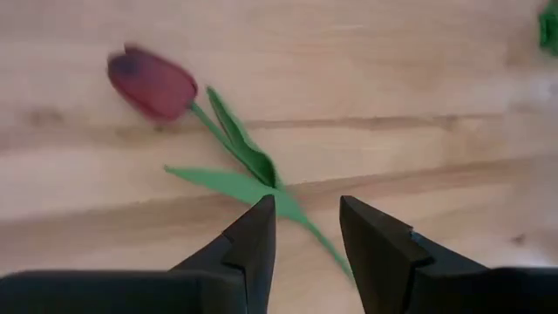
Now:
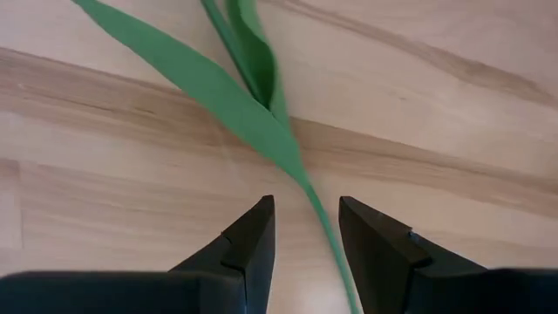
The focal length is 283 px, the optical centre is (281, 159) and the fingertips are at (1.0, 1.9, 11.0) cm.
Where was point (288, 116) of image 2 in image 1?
[284, 185]
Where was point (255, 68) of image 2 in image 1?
[258, 166]
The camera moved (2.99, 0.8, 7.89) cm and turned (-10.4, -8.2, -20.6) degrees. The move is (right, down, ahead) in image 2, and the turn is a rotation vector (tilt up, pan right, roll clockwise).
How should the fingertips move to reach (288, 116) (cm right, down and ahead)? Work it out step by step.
In image 1: (284, 185)
Lens distortion: small
Corrected for the turn = (284, 185) rotated by (10.4, 8.2, 20.6) degrees = (324, 141)
Shift in x = 324 - 288 = 36 px
Pixels from centre = 324 - 281 = 43 px
Depth = (focal length * move right - pixels from centre * move ahead) / shift = (283 * 2.99 - 43 * 7.89) / 36 = (846.17 - 339.27) / 36 = 506.9 / 36 = 14.1 cm
Right of the camera = (x - centre x) * depth / focal length = (288 - 281) * 14.1 / 283 = 0.3 cm
Down from the camera = (y - centre y) * depth / focal length = (116 - 159) * 14.1 / 283 = -2.1 cm
From the fingertips = (right, down, depth) - fingertips = (0.3, -2.1, 14.1) - (1.0, 1.9, 11.0) = (-0.7, -4.0, 3.1) cm
Between the fingers? no
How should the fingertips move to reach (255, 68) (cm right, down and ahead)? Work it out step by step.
In image 1: (258, 166)
Lens distortion: small
Corrected for the turn = (258, 166) rotated by (10.4, 8.2, 20.6) degrees = (306, 114)
Shift in x = 306 - 255 = 51 px
Pixels from centre = 306 - 281 = 25 px
Depth = (focal length * move right - pixels from centre * move ahead) / shift = (283 * 2.99 - 25 * 7.89) / 51 = (846.17 - 197.25) / 51 = 648.92 / 51 = 12.7 cm
Right of the camera = (x - centre x) * depth / focal length = (255 - 281) * 12.7 / 283 = -1.2 cm
Down from the camera = (y - centre y) * depth / focal length = (68 - 159) * 12.7 / 283 = -4.1 cm
From the fingertips = (right, down, depth) - fingertips = (-1.2, -4.1, 12.7) - (1.0, 1.9, 11.0) = (-2.2, -6.0, 1.7) cm
Between the fingers? no
